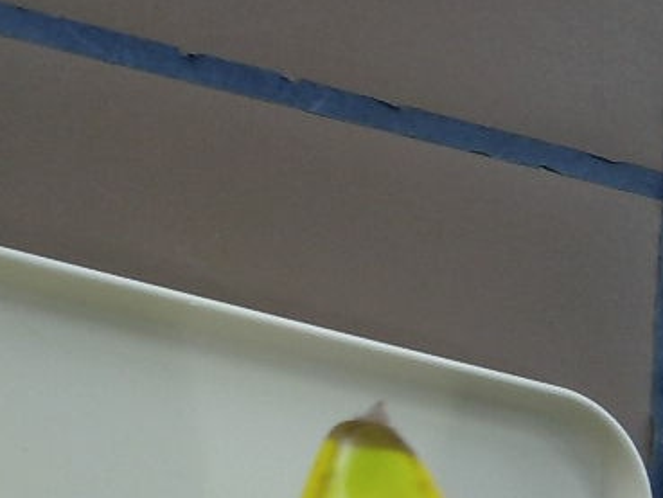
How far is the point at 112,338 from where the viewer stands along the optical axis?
22.6 centimetres

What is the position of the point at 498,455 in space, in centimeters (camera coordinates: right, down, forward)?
(4.9, 6.1, 24.4)

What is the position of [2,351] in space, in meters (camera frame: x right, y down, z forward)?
(-0.086, 0.027, 0.218)

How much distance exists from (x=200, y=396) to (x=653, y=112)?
0.587ft

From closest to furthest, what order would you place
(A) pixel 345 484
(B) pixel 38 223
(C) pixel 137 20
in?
(A) pixel 345 484 < (B) pixel 38 223 < (C) pixel 137 20

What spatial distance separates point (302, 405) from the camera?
23.4cm

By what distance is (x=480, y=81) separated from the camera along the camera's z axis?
273 millimetres

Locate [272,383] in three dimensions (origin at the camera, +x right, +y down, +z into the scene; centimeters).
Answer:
(-1.7, 3.8, 23.3)

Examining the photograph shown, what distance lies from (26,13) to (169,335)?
0.332ft

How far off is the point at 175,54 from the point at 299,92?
38mm

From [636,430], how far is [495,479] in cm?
5.2

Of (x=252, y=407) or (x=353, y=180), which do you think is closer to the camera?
(x=252, y=407)

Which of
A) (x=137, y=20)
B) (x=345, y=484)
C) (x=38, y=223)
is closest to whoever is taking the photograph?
(x=345, y=484)

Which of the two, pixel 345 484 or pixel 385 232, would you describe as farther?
pixel 385 232

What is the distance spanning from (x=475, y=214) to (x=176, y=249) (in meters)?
0.093

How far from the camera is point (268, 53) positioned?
0.258m

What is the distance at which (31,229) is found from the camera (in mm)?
229

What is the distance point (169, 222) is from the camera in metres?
0.239

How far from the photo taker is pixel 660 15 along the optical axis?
0.972 ft

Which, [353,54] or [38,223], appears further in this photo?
[353,54]

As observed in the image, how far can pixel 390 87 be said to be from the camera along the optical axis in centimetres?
26.5

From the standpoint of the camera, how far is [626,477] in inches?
9.66

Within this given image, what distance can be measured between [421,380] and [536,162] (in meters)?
0.083
